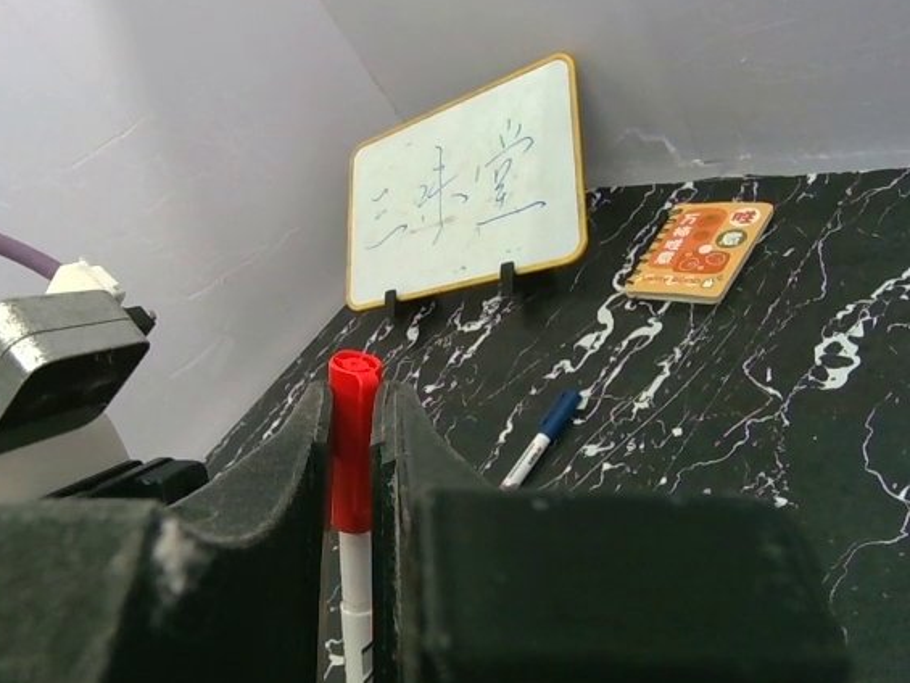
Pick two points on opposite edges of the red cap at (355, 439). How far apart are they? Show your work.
Physical size ≈ 4.3 cm
Opposite edges: (355, 351), (355, 532)
Size in pixels = 532 - 351 = 181 px
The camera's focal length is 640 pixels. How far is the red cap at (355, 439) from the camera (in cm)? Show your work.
Distance from the camera = focal length * physical size / size in pixels = 640 * 4.3 / 181 = 15.2 cm
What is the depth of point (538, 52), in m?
0.625
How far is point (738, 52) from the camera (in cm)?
49.0
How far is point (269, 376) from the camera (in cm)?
79.7
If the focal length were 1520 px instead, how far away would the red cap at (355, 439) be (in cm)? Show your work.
Distance from the camera = focal length * physical size / size in pixels = 1520 * 4.3 / 181 = 36.1 cm
